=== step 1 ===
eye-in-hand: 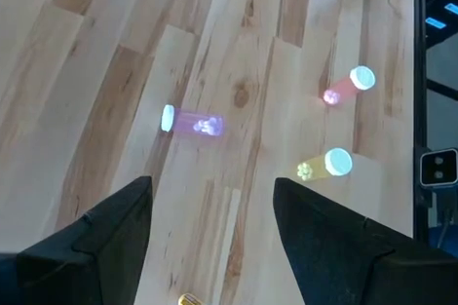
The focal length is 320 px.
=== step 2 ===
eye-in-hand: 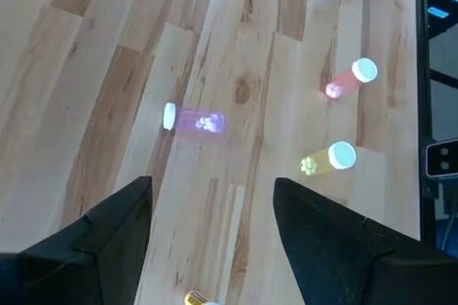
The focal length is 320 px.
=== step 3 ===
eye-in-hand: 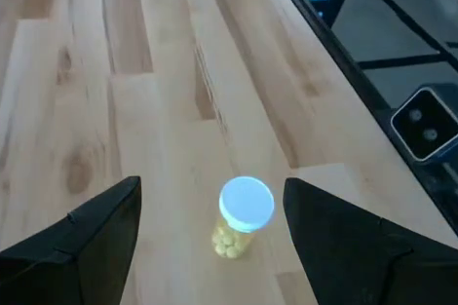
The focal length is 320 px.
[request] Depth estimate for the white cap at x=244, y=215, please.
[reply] Around 5.9 inches
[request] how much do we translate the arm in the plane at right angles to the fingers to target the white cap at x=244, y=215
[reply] 0.6 inches right and 1.2 inches down
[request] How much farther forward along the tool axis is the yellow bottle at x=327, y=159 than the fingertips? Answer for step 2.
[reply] Around 7.6 inches
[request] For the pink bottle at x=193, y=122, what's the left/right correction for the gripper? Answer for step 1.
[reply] 0.3 inches left
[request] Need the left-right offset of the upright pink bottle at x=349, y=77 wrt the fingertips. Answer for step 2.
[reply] 6.7 inches right
